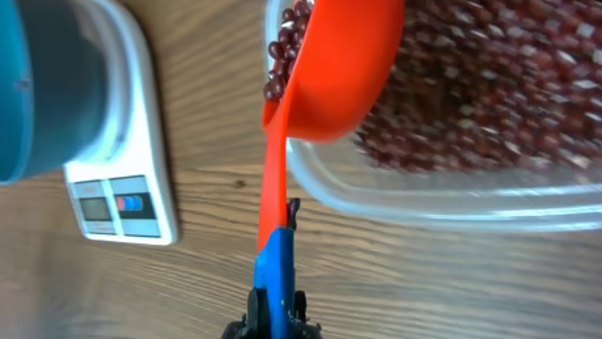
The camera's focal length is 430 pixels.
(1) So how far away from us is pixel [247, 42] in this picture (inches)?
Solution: Maybe 11.4 in.
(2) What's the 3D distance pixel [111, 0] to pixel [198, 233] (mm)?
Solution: It's about 205 mm.
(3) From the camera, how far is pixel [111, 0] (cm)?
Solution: Roughly 35.1 cm from the viewpoint.
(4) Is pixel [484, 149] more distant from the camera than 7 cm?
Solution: yes
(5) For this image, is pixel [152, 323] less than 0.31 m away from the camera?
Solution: no
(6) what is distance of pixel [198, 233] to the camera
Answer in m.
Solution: Looks like 0.345 m.
